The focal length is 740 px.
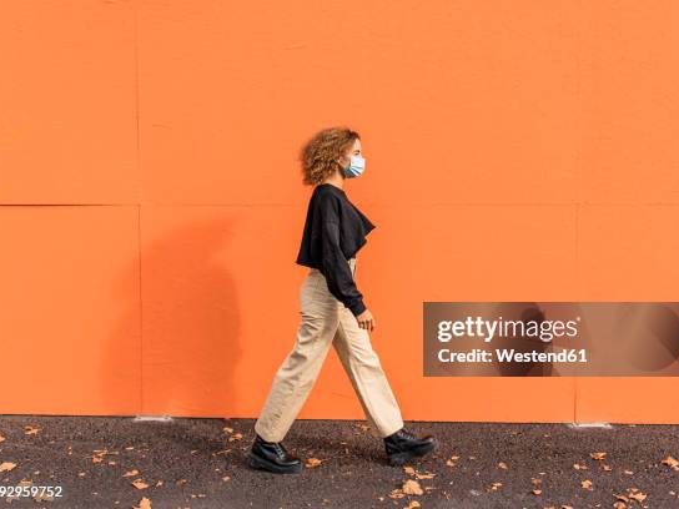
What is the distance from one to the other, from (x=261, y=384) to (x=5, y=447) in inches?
61.3

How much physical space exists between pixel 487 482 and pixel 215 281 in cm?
209

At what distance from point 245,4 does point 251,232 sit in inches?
56.6

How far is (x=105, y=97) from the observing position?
4735 mm

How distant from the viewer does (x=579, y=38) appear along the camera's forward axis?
14.9 ft

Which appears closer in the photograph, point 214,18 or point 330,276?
point 330,276

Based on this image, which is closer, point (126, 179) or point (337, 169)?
point (337, 169)

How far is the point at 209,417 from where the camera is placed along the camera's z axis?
4866mm

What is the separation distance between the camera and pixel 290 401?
4014 millimetres

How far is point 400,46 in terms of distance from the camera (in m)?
4.60

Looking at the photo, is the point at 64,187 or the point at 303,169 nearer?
the point at 303,169

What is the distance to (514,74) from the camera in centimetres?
456

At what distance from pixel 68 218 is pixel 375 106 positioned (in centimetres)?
211

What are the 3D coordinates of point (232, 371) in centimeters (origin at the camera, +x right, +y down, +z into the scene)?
(-70, 76, 482)

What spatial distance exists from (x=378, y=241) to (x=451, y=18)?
1.46 metres

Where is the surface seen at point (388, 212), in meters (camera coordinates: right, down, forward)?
(0.31, -0.27, 4.67)

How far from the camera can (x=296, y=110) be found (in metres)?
4.66

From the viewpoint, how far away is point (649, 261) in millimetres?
4609

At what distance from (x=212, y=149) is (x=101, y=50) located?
949mm

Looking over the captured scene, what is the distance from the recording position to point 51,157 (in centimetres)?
477

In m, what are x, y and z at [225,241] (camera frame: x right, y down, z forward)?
(-0.73, -0.08, 4.74)
